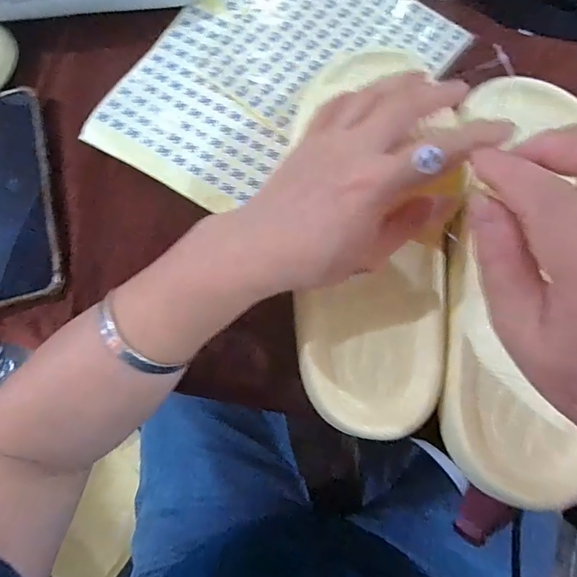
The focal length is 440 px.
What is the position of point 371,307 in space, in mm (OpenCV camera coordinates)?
(50, 10, 286)

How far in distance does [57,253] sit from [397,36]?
1.027ft

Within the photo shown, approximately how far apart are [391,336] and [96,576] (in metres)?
0.54

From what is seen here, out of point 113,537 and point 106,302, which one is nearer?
point 106,302

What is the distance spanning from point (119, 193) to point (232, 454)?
0.29 m

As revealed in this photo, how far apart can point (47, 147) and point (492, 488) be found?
0.35 m

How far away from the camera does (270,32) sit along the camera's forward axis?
0.34m

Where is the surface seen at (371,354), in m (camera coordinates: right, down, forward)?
(0.049, 0.038, 0.284)

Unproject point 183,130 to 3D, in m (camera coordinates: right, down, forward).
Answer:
(-0.080, -0.120, 0.315)

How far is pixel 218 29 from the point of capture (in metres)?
0.34

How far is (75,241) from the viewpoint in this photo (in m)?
0.29

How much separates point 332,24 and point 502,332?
28.3 cm

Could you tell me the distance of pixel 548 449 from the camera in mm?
272

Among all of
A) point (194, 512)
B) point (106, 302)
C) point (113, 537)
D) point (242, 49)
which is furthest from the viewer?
point (113, 537)

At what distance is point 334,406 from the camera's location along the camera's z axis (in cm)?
27.4

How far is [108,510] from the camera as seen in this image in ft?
2.01

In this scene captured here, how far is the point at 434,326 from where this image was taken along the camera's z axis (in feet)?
0.93

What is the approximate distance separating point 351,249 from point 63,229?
0.20 m

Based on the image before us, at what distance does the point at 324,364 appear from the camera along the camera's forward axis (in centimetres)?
27.9

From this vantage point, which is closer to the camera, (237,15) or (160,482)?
(237,15)

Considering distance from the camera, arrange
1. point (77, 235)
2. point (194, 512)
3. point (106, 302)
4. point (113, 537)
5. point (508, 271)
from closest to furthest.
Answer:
point (508, 271), point (106, 302), point (77, 235), point (194, 512), point (113, 537)

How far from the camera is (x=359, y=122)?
224mm
